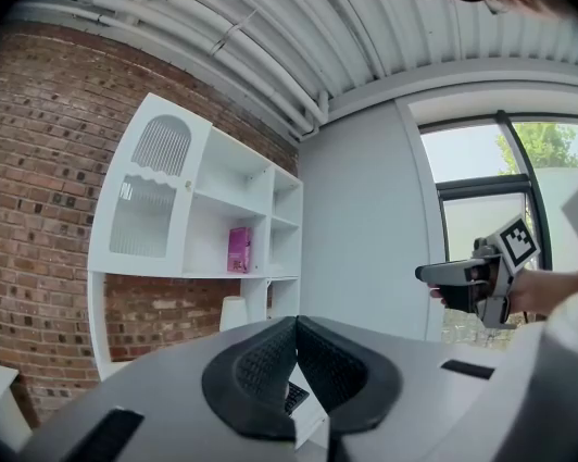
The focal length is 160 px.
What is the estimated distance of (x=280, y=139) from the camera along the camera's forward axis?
4.935ft

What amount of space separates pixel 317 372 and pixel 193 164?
2.335 feet

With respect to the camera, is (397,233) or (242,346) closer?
(242,346)

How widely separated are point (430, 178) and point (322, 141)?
41.34 inches

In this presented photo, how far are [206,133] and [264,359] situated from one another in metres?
0.802

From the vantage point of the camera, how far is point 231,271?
2.858 feet

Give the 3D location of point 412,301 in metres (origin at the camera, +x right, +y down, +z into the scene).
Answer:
(0.765, 0.432, 0.810)

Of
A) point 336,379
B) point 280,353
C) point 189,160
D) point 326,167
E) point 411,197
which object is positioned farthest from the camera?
point 326,167

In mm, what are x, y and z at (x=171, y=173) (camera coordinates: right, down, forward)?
(-421, -210, 508)

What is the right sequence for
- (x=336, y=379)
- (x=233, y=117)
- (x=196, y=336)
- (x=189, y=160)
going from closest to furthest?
(x=336, y=379) < (x=189, y=160) < (x=196, y=336) < (x=233, y=117)

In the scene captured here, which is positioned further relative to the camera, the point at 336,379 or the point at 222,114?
the point at 222,114

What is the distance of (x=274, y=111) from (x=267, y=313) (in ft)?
5.316

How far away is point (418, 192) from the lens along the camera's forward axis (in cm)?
91.9

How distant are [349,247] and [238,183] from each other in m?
0.887

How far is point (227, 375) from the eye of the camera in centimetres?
4.7

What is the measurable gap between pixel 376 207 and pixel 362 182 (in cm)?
24.0

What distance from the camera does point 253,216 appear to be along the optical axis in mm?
901

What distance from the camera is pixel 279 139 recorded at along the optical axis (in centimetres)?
149.7

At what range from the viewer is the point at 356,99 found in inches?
46.66

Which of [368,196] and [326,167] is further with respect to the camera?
[326,167]

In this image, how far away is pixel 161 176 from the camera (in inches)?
18.77

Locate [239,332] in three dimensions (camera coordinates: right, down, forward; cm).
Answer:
(-3.0, 5.9, 8.5)

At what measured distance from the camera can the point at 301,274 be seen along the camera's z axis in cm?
135.5
